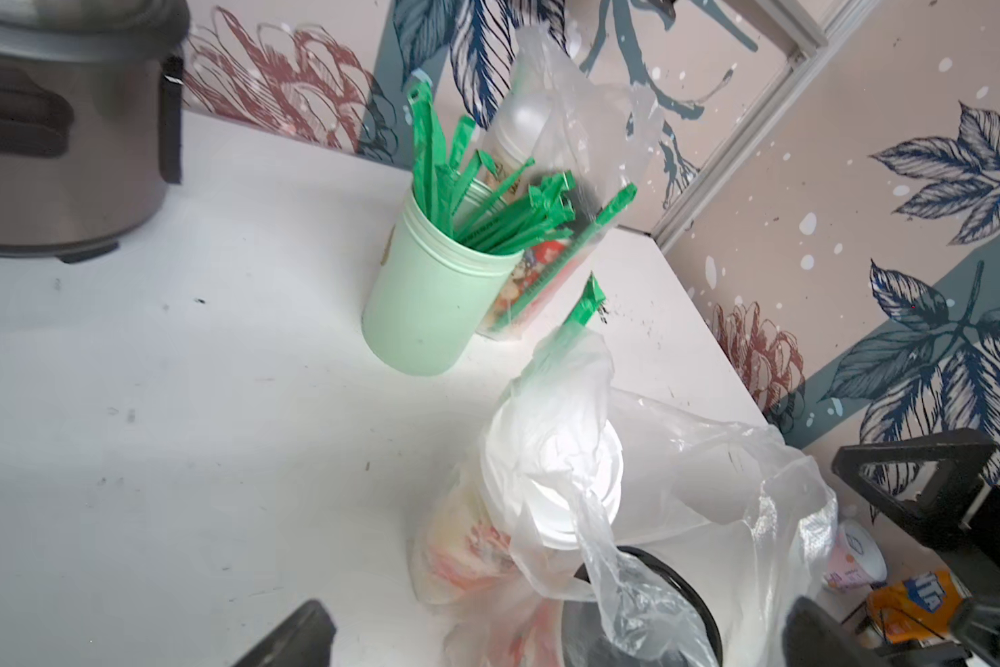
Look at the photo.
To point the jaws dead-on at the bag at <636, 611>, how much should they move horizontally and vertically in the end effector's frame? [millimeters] 28 right, 55 down
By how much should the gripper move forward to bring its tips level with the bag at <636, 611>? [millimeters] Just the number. 41
